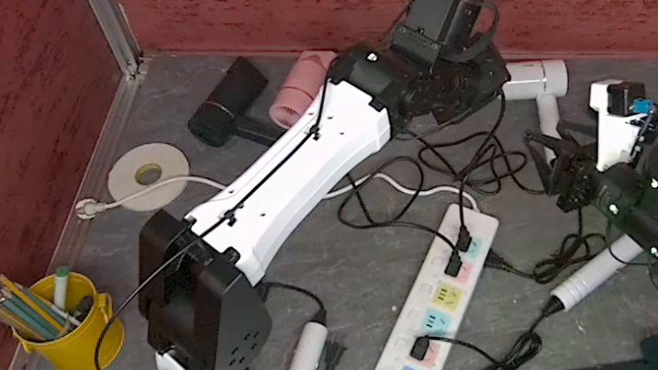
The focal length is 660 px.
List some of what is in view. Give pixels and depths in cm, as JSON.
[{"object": "black hair dryer", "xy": [217, 117], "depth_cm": 107.4}, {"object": "white tape roll", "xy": [138, 165], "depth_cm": 107.2}]
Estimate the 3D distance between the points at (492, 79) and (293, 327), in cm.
44.9
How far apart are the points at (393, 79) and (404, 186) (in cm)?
47.6
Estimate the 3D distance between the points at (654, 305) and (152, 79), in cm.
92.5
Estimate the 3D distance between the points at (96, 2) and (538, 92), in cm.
76.8
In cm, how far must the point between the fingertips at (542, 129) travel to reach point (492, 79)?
10.4
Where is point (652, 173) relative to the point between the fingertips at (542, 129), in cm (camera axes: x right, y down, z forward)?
6.5, 3.6, -18.3
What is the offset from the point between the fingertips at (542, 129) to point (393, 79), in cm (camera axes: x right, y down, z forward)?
-16.9, -4.7, -20.4
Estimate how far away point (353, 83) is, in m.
0.58
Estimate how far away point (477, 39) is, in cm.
73.1
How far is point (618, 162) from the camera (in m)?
0.69
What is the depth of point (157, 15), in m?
1.19
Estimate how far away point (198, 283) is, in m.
0.48
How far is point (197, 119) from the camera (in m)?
1.07
